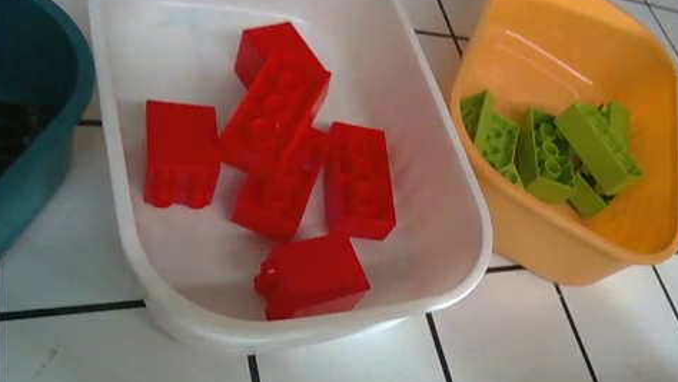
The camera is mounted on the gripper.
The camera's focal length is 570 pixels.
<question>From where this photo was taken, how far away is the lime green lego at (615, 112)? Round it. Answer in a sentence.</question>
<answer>Its depth is about 43 cm.</answer>
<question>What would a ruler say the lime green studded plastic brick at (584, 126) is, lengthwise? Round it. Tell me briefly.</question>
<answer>Roughly 6 cm.</answer>
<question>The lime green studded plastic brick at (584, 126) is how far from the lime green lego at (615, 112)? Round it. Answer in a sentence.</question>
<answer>The distance is about 7 cm.</answer>
